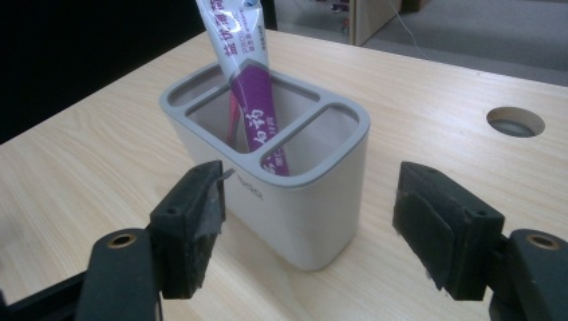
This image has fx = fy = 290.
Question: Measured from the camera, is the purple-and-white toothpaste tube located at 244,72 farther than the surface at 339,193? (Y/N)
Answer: Y

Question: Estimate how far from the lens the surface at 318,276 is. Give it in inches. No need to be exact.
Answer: 9in

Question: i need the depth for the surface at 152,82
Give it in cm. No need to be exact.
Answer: 47cm

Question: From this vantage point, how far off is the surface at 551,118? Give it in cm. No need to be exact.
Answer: 30cm

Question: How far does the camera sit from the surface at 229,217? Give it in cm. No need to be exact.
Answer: 27cm

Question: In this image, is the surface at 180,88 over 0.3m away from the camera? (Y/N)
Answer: N

